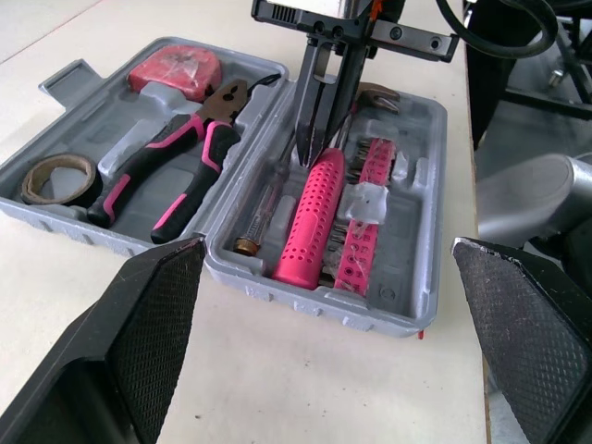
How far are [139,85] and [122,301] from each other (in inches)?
10.08

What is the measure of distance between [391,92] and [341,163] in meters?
0.094

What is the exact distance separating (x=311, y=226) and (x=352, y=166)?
0.067 metres

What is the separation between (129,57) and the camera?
319mm

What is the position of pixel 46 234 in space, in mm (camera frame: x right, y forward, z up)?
(-137, 198, -8)

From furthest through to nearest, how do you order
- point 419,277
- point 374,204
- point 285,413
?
1. point 374,204
2. point 419,277
3. point 285,413

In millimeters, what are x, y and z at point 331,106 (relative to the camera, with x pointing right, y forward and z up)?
(20, 210, 65)

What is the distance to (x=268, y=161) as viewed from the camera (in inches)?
9.20

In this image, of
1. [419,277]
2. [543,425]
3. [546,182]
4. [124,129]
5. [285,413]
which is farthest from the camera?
[546,182]

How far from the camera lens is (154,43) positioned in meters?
0.299

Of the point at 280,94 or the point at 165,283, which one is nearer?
the point at 165,283

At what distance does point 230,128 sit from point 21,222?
5.27 inches

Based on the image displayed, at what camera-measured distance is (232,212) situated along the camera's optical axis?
20.0 cm

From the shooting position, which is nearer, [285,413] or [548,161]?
[285,413]

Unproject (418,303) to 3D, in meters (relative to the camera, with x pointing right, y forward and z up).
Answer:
(0.060, 0.179, -0.042)

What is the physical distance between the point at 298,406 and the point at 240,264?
0.232ft

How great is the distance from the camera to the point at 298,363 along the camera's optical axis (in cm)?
17.3

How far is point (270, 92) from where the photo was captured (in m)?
0.279

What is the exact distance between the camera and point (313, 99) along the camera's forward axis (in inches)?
8.36

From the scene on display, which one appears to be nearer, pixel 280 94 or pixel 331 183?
pixel 331 183

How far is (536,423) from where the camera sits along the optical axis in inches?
2.59

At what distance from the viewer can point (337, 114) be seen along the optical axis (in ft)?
0.699

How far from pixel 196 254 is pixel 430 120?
9.69 inches
